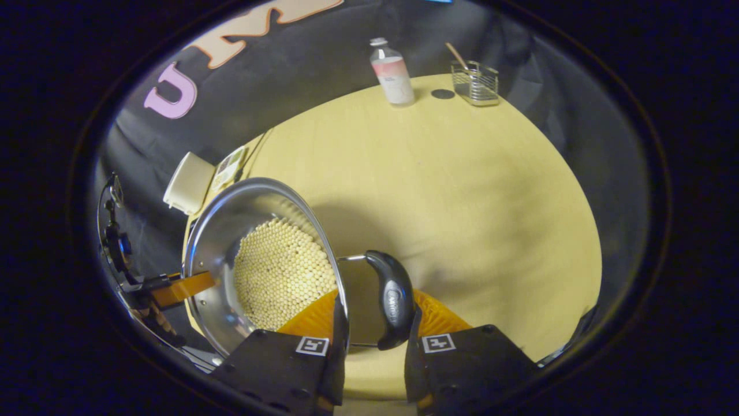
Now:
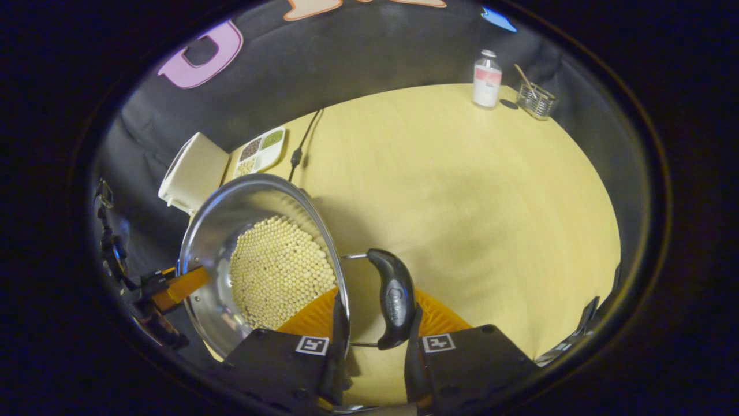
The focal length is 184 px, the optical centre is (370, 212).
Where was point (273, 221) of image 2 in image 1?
[274, 223]
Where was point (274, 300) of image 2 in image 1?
[278, 301]
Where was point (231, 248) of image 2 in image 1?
[235, 251]
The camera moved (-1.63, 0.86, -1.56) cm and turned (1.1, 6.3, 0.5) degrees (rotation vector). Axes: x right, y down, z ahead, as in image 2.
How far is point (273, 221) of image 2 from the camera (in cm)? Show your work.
Match in image 1: (274, 223)
Lens distortion: too large to triangulate
Depth by eye ≈ 22.2 cm
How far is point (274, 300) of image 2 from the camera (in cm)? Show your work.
Match in image 1: (278, 301)
Lens distortion: too large to triangulate
Depth by eye ≈ 18.9 cm
